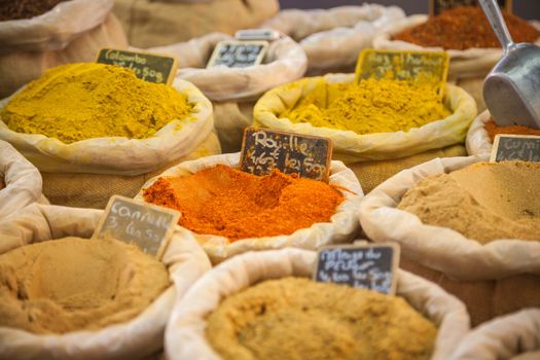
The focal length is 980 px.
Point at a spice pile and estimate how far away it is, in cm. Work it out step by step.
Pixel: (245, 202)
Endpoints: (144, 198), (335, 206)
Size in the image = sqrt((335 - 144)^2 + (206 - 198)^2) = 191 px
Real size: about 26.0 cm
Depth = focal length * real size / size in the image = 980 * 26.0 / 191 = 133.4 cm
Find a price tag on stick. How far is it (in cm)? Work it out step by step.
Pixel: (286, 153)
Endpoints: (242, 148), (330, 159)
Size in the image = sqrt((330 - 242)^2 + (159 - 148)^2) = 89 px
Real size: about 12.7 cm
Depth = focal length * real size / size in the image = 980 * 12.7 / 89 = 139.8 cm
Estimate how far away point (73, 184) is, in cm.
143.1
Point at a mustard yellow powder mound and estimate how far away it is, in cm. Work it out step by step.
Pixel: (368, 106)
Endpoints: (280, 114), (444, 106)
Size in the image = sqrt((444 - 280)^2 + (114 - 106)^2) = 164 px
Real size: about 26.5 cm
Depth = focal length * real size / size in the image = 980 * 26.5 / 164 = 158.4 cm
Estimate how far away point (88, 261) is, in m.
1.154
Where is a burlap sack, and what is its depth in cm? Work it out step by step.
Pixel: (299, 238)
Endpoints: (137, 199), (357, 219)
Size in the image = sqrt((357 - 137)^2 + (219 - 199)^2) = 221 px
Real size: about 27.8 cm
Depth = focal length * real size / size in the image = 980 * 27.8 / 221 = 123.3 cm
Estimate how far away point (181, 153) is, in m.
1.481
